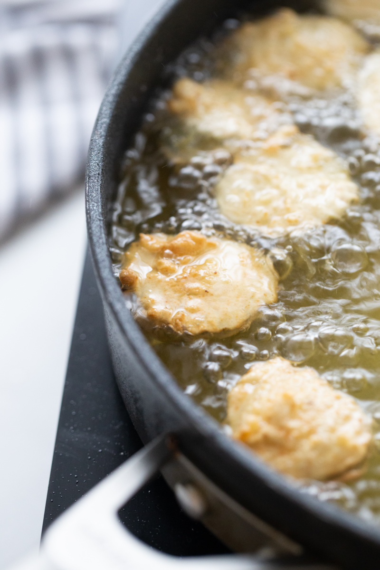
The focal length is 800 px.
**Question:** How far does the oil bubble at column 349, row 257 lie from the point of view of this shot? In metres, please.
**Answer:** It's about 0.280 m away.

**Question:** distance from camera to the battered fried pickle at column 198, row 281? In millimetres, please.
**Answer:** I'd say 268 mm.

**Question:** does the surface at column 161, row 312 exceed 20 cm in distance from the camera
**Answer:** Yes

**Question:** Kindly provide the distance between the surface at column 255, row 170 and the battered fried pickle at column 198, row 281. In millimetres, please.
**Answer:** It's about 55 mm.

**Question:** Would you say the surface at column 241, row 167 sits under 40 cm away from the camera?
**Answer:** Yes

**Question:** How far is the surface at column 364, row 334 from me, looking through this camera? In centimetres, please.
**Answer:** 26.7 cm or so.

